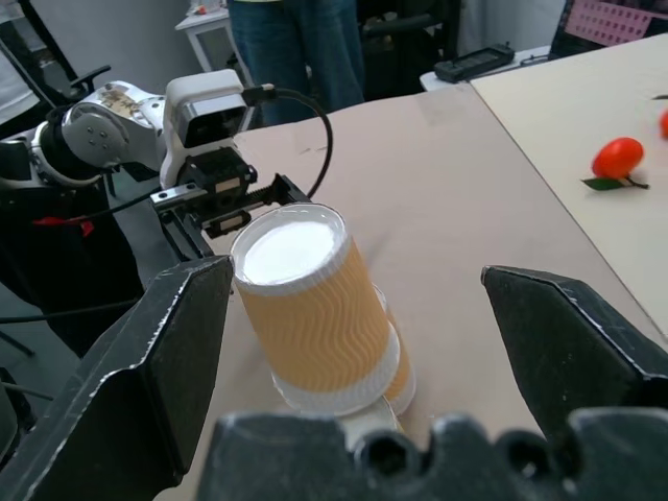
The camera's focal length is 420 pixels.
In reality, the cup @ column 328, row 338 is 6.1 centimetres wide.
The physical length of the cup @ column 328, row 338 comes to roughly 11.1 centimetres.
